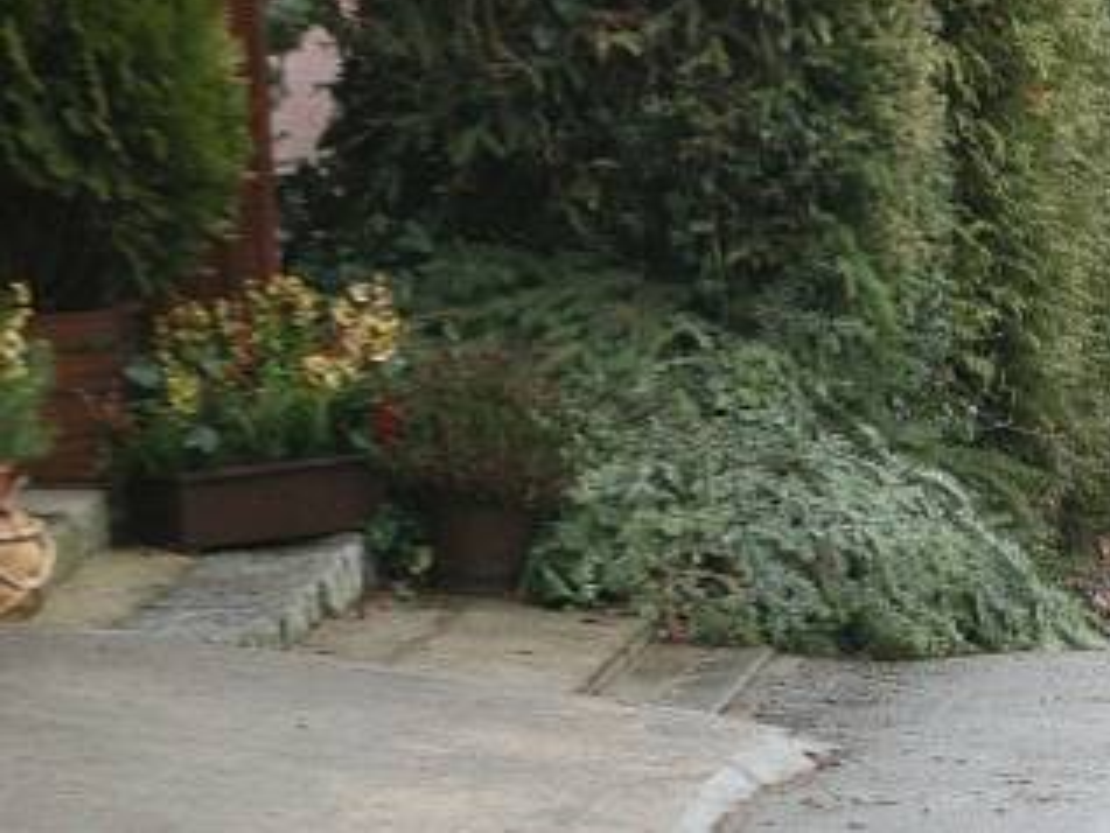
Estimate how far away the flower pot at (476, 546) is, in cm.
1255.3
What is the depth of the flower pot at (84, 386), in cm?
1222.4
